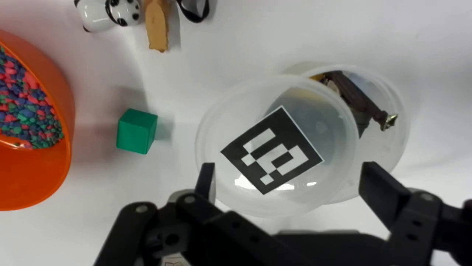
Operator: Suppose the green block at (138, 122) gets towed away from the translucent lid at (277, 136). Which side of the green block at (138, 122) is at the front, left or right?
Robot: Left
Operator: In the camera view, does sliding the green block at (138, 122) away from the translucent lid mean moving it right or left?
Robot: Left
